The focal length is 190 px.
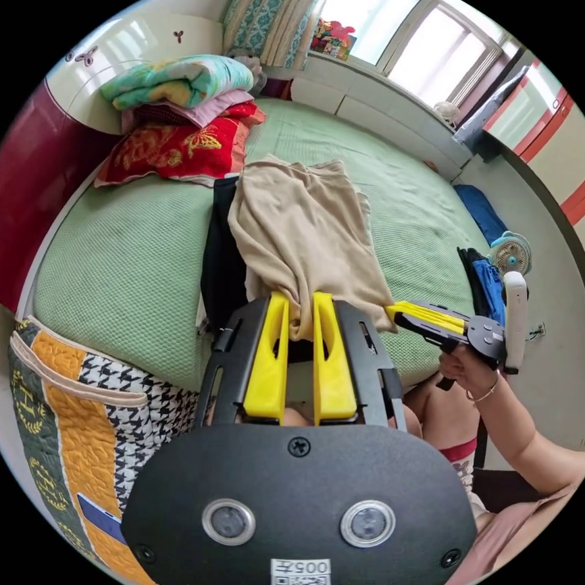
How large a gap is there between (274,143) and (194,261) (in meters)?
0.570

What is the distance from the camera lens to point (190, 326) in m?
0.271

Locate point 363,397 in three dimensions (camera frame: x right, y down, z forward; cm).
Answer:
(2.7, 4.0, 6.3)

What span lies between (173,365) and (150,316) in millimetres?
87

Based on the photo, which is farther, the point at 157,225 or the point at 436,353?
the point at 436,353

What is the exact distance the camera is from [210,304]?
23.5 centimetres

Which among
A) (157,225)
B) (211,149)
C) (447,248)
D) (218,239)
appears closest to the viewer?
(218,239)

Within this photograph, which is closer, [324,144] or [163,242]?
[163,242]

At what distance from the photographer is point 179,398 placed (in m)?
0.290

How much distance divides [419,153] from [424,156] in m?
0.064

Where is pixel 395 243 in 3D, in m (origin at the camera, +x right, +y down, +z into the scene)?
(0.297, -0.146, 0.494)

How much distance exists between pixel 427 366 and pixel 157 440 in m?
0.602

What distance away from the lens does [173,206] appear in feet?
1.164

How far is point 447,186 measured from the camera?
112.7cm

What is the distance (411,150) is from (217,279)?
6.119 ft

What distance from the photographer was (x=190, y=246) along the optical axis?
0.325 metres

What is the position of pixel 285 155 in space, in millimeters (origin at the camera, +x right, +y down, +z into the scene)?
(-30, -466, 556)

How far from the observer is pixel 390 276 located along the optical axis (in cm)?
43.7

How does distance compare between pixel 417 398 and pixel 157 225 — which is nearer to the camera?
pixel 157 225

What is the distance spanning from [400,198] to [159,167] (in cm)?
82.6

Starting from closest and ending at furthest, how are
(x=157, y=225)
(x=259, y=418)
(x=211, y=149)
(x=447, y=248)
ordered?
1. (x=259, y=418)
2. (x=157, y=225)
3. (x=211, y=149)
4. (x=447, y=248)

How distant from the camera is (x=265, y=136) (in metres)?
0.599

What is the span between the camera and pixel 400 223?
0.547 meters
